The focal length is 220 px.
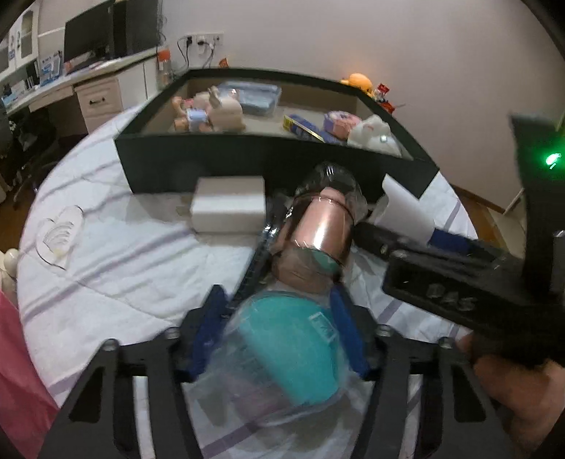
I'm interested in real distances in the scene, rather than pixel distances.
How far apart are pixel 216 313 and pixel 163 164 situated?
0.380 feet

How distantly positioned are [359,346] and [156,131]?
0.25 meters

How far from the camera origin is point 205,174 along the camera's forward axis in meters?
0.16

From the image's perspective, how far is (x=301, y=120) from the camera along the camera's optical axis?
24.9 centimetres

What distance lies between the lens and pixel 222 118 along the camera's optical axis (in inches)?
8.27

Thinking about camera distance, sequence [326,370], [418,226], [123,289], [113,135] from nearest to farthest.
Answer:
[326,370], [123,289], [418,226], [113,135]

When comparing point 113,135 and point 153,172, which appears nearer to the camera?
point 153,172

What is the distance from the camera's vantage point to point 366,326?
0.08 meters

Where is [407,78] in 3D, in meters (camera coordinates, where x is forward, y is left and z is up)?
(1.051, -0.834, 0.993)

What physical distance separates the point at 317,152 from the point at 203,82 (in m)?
0.26

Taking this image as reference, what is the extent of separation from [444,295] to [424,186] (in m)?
0.15

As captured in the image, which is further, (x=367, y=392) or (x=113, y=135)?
(x=113, y=135)

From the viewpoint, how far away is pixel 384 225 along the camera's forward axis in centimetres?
14.5

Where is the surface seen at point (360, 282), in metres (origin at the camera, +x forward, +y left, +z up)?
(0.145, -0.054, -0.036)

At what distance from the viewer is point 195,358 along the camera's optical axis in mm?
65

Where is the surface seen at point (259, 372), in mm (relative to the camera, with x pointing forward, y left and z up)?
(78, 9, -58)

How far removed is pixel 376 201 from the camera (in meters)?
0.20

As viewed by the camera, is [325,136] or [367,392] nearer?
[367,392]

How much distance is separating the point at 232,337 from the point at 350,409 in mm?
79

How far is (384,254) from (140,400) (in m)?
0.16

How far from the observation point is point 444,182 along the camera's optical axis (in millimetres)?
273

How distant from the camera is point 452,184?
169.0cm

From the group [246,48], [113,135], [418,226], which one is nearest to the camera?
[418,226]
